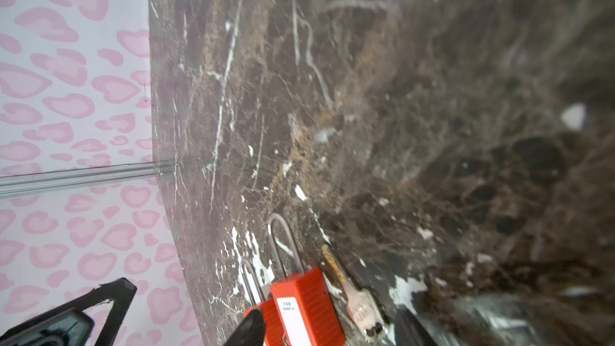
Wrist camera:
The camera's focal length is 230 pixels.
The fingertips would draw even with the padlock near [313, 333] after a forward move of 21 mm.
Relative to the camera, the key near [364, 314] sits at a depth of 122 mm.
Relative to the jaws, the side-to-side position of the key near [364, 314] is 21 mm right.
To point right at the padlock near [313, 333], I need to shift 6 mm left and 38 mm down.
